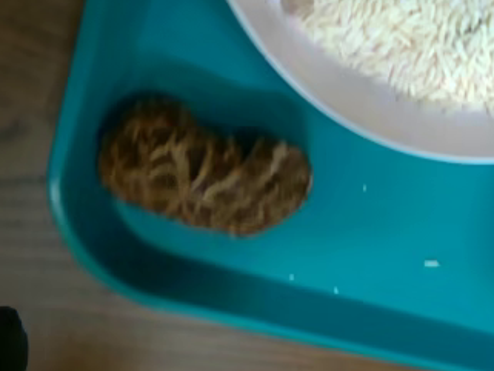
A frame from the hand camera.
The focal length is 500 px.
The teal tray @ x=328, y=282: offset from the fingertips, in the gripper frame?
2.6 centimeters to the right, then 6.4 centimeters down, then 9.1 centimeters forward
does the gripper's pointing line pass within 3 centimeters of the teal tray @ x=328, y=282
No
